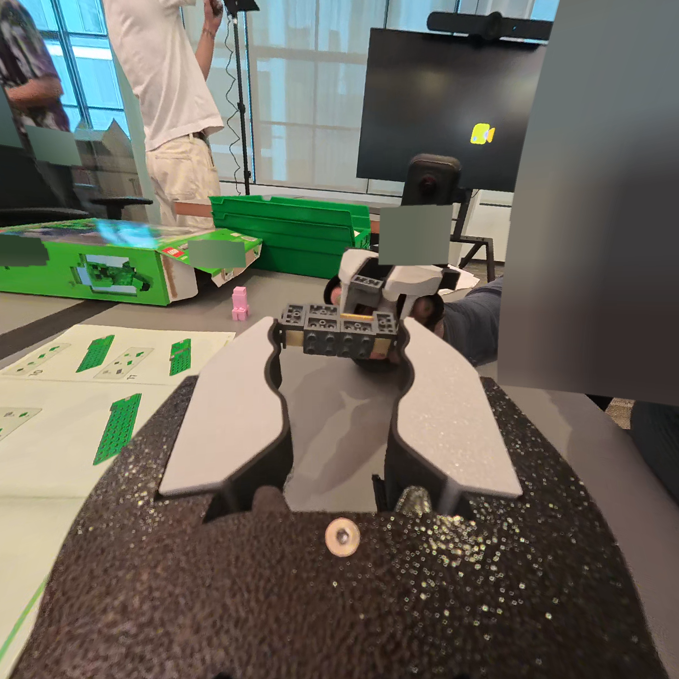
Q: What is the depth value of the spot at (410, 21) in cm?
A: 300.4
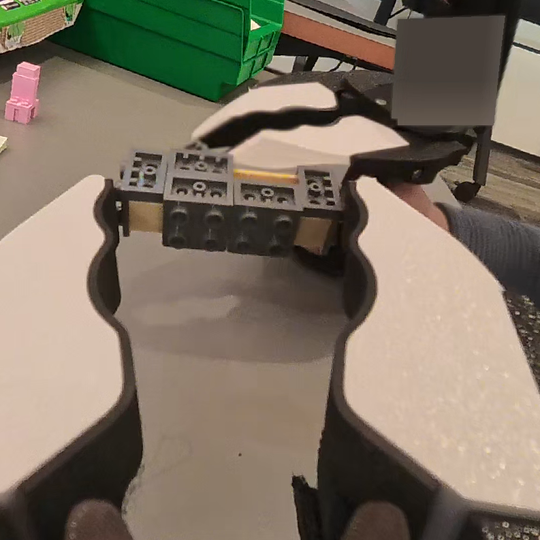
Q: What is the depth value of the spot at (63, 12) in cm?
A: 49.2
